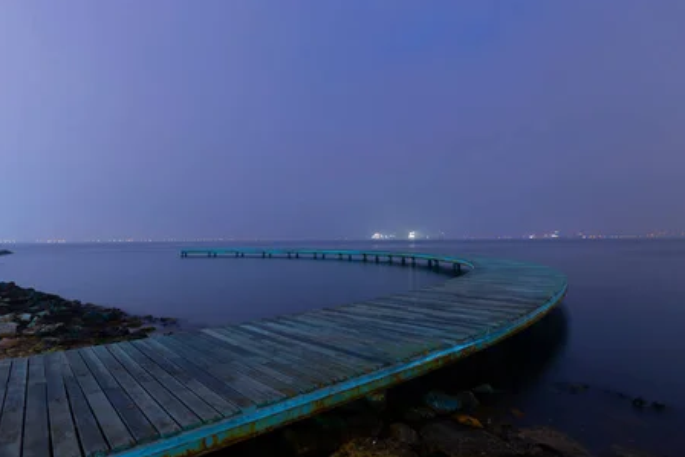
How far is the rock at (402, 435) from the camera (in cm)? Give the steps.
Edges: (389, 429), (418, 439)
Real span: about 37.6 cm
Apparent span = sqrt((418 - 389)^2 + (439 - 429)^2) = 31 px
Focal length: about 400 px
Depth = focal length * real span / apparent span = 400 * 37.6 / 31 = 485.2 cm
